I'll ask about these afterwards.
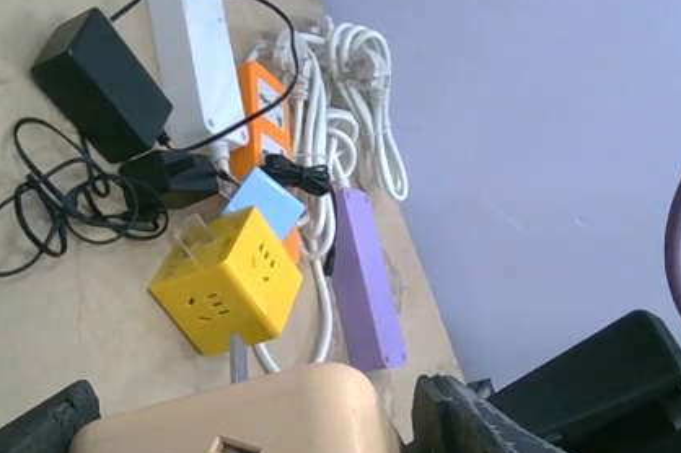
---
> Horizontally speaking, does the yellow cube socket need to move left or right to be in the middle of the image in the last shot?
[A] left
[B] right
B
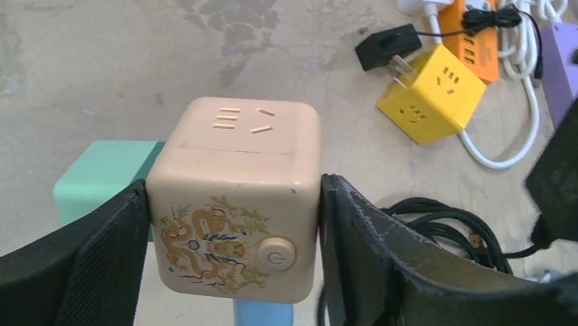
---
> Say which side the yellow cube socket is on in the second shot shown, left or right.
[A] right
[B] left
A
